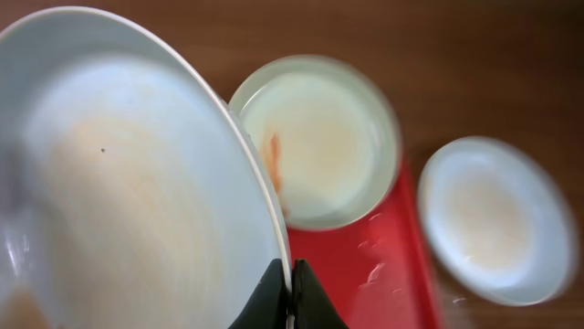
With respect to the gripper tips, the lateral displacement of the red tray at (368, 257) is 7.8 cm to the right.
Along the tool axis, the red tray sits beyond the tool tip by 16.0 cm.
